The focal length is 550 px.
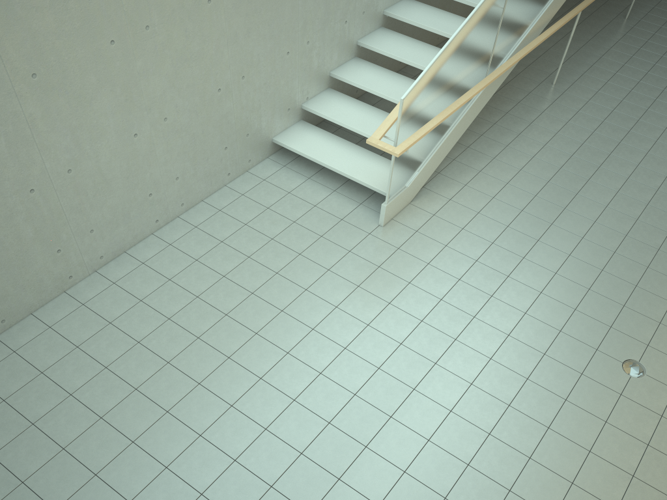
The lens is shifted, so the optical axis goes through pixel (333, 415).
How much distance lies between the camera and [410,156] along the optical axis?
4985 mm

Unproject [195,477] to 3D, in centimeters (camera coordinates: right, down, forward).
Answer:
(-92, 41, 369)

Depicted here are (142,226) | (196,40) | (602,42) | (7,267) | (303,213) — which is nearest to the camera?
(7,267)

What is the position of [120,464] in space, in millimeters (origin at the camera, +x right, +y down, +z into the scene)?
(-1428, 329, 3716)

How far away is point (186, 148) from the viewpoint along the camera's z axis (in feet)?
15.9

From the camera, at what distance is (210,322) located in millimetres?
4470

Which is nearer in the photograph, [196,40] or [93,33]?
[93,33]

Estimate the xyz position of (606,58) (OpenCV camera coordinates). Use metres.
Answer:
(3.71, -4.87, 7.53)

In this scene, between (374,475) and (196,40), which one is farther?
(196,40)

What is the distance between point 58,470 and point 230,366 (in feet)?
4.57

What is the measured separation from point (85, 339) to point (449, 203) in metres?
3.66

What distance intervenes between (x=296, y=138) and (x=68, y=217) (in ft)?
8.52

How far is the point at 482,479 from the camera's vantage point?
150 inches

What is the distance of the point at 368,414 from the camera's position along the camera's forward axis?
13.3 ft

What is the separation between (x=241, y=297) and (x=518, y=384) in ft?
7.74

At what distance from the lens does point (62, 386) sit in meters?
4.04

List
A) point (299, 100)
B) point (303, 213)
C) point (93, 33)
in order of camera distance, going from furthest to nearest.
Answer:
point (299, 100)
point (303, 213)
point (93, 33)

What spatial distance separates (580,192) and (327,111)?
276cm

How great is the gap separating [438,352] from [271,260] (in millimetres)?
1718

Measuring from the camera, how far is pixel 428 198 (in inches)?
219

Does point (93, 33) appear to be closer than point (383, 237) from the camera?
Yes

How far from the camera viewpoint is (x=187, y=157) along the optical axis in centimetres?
491

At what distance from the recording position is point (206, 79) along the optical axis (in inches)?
182
